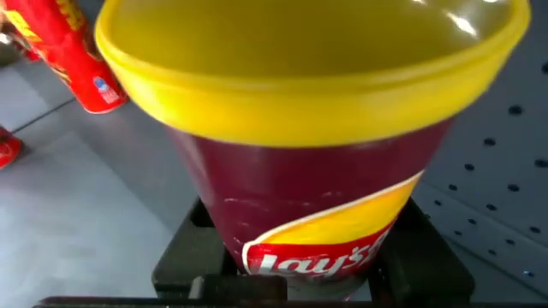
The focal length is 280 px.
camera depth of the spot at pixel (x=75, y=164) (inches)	13.0
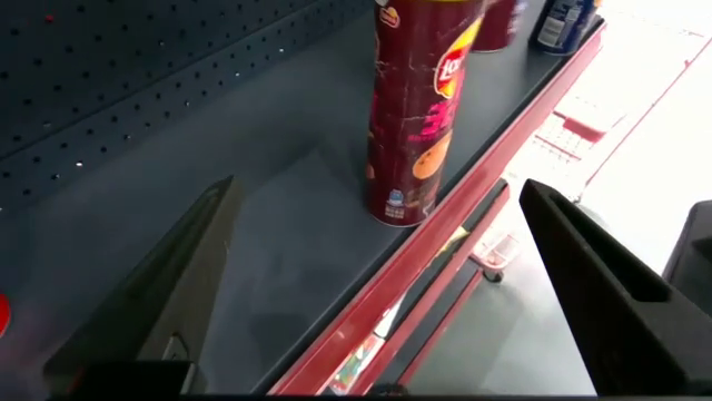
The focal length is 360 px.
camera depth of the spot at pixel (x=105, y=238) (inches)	12.7
